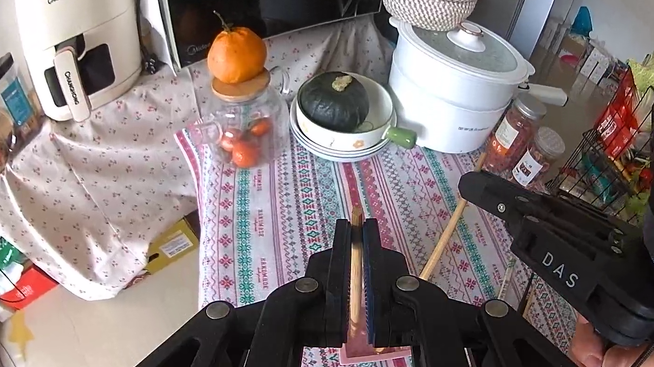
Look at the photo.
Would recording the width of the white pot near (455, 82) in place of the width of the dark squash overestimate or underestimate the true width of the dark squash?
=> overestimate
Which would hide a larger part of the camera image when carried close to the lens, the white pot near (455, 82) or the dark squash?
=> the white pot
